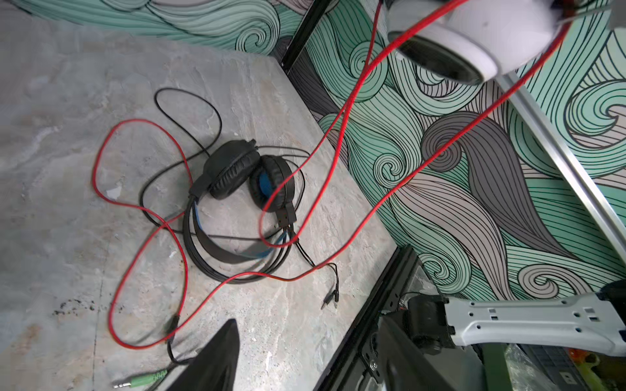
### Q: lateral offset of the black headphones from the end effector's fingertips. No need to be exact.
11 centimeters to the left

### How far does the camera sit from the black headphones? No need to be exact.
Approx. 34 centimeters

